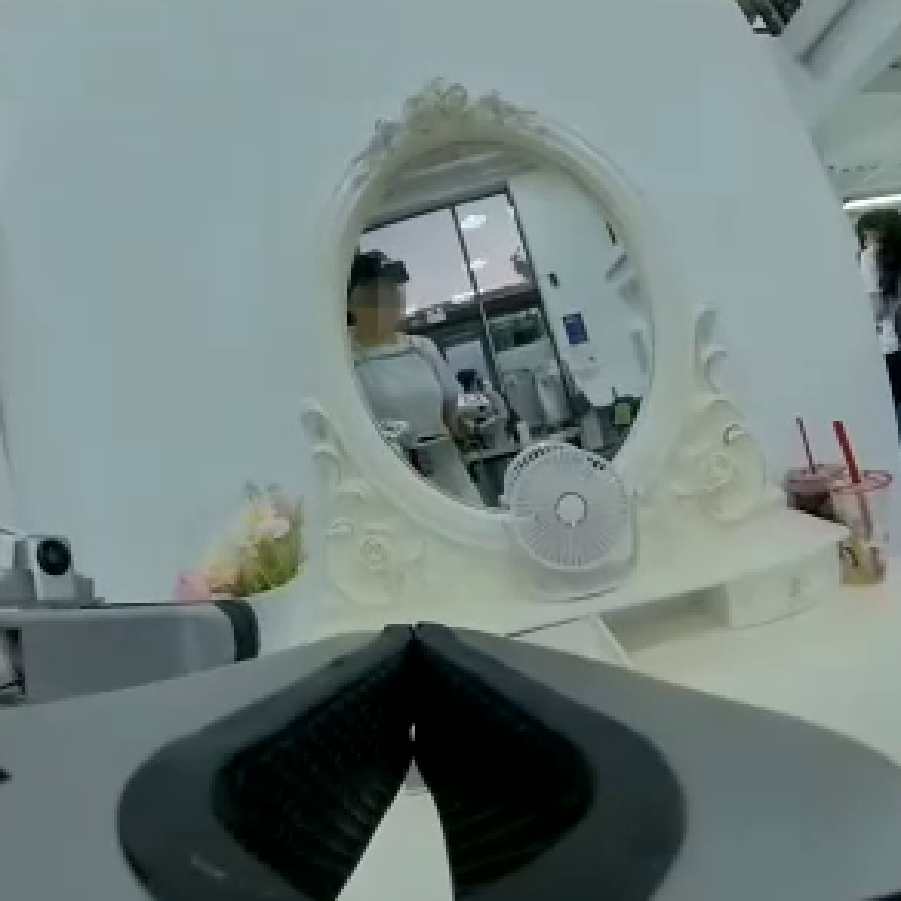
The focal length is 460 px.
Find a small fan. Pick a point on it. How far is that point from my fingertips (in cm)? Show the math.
Where the fingertips would meet: at (385, 616), depth ≈ 10.7 cm
Small fan: at (573, 530), depth ≈ 54.7 cm
Ahead = object depth - fingertip depth = 54.7 - 10.7 = 44.0 cm
Right of the fingertips ≈ 20.5 cm
Down from the fingertips ≈ 11.1 cm
Straight-line distance = √(ahead² + right² + down²) = √(44.0² + 20.5² + 11.1²) = 49.8 cm
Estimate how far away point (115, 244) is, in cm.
77.6
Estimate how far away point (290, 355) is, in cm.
70.9
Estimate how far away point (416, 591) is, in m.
0.65
